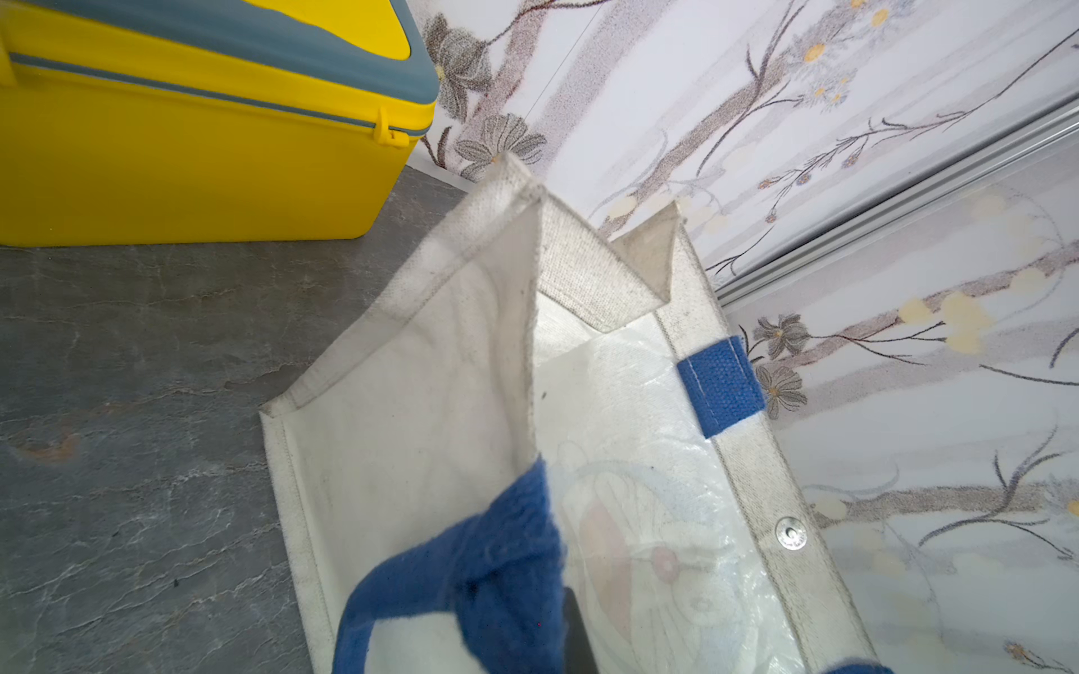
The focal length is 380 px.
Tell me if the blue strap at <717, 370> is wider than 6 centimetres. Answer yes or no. No
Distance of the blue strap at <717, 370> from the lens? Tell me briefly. Looking through the camera, the blue strap at <717, 370> is about 7.7 inches away.
